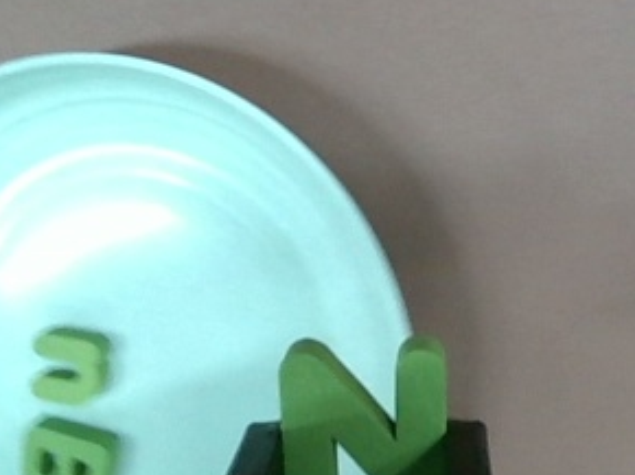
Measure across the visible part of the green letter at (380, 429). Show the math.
True size: about 2.8 cm
Edge pixels: (283, 431), (445, 428)
Apparent size = sqrt((445 - 283)^2 + (431 - 428)^2) = 162 px
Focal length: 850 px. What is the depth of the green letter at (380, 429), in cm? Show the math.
Depth = focal length * true size / apparent size = 850 * 2.8 / 162 = 14.7 cm
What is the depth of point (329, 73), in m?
0.267
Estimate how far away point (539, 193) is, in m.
0.261
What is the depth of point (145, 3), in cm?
27.4
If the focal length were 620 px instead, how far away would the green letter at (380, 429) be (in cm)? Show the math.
Depth = focal length * true size / apparent size = 620 * 2.8 / 162 = 10.7 cm
